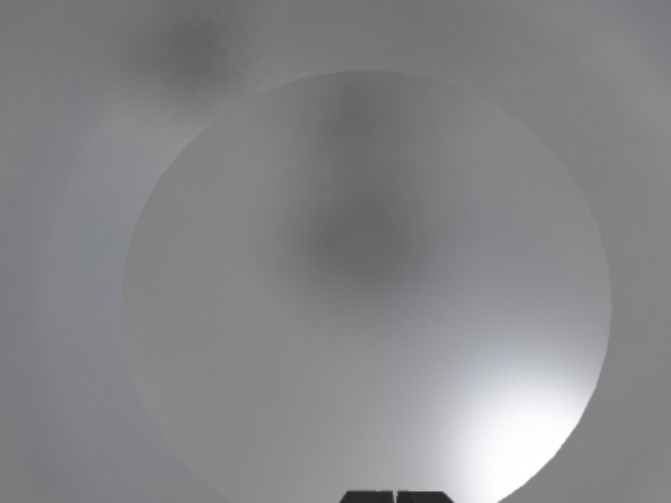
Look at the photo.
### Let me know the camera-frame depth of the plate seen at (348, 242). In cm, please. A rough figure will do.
The depth is 19 cm.

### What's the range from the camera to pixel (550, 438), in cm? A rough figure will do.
Its depth is about 21 cm.

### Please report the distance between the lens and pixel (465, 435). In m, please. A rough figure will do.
Maybe 0.21 m.

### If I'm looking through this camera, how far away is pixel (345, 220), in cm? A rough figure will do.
Roughly 19 cm.

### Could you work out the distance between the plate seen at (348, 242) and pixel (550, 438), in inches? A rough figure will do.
4 in

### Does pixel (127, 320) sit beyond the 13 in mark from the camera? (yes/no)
no

